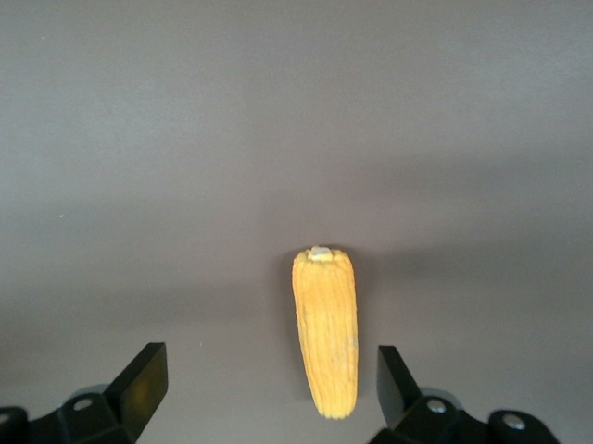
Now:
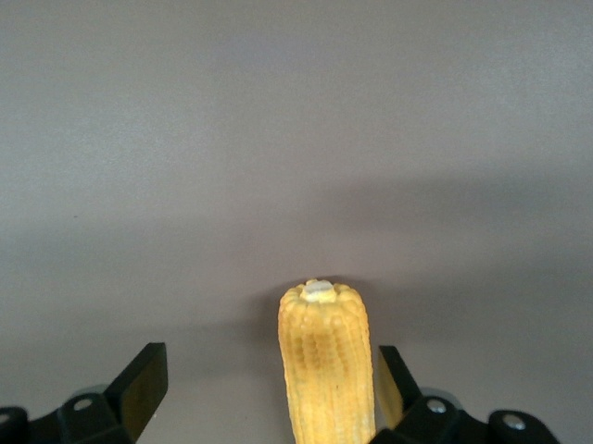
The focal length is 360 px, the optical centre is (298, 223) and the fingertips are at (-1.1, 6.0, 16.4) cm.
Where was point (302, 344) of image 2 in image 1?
[309, 289]
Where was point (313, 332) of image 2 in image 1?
[317, 281]
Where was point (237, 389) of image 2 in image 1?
[261, 324]
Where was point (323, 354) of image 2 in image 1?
[324, 295]
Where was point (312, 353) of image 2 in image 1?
[316, 295]
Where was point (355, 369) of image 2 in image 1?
[344, 306]
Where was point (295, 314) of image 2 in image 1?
[304, 269]
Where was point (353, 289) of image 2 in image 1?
[344, 253]
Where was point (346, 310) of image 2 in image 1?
[339, 266]
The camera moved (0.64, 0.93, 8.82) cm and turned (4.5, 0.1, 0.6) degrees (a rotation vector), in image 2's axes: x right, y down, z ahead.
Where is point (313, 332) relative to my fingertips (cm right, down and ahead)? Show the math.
In image 1: (317, 281)
Lens distortion: small
With the camera's turn undone = (317, 281) rotated by (-4.5, -0.1, -0.6) degrees = (317, 310)
Shift in y = 310 − 332 = -22 px
Pixels from centre = 310 − 223 = 87 px
Depth = (focal length × move down − pixels from centre × move ahead) / shift = (360 × 0.93 − 87 × 8.82) / (-22) = (334.8 − 767.34) / (-22) = -432.54 / (-22) = 19.7 cm
Right of the camera = (x − centre x) × depth / focal length = (313 − 298) × 19.7 / 360 = 0.8 cm
Down from the camera = (y − centre y) × depth / focal length = (332 − 223) × 19.7 / 360 = 6.0 cm
Offset = (right, down, depth) − fingertips = (0.8, 6.0, 19.7) − (-1.1, 6.0, 16.4) = (1.9, 0.0, 3.3) cm
Between the fingers? no
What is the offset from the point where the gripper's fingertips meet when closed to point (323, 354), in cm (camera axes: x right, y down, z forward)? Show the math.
In image 1: (324, 295)
Lens distortion: small
With the camera's turn undone = (324, 295) rotated by (-4.5, -0.1, -0.6) degrees = (325, 325)
Shift in y = 325 − 354 = -29 px
Pixels from centre = 325 − 223 = 102 px
Depth = (focal length × move down − pixels from centre × move ahead) / shift = (360 × 0.93 − 102 × 8.82) / (-29) = (334.8 − 899.64) / (-29) = -564.84 / (-29) = 19.5 cm
Right of the camera = (x − centre x) × depth / focal length = (323 − 298) × 19.5 / 360 = 1.4 cm
Down from the camera = (y − centre y) × depth / focal length = (354 − 223) × 19.5 / 360 = 7.1 cm
Offset = (right, down, depth) − fingertips = (1.4, 7.1, 19.5) − (-1.1, 6.0, 16.4) = (2.5, 1.1, 3.1) cm
Between the fingers? no
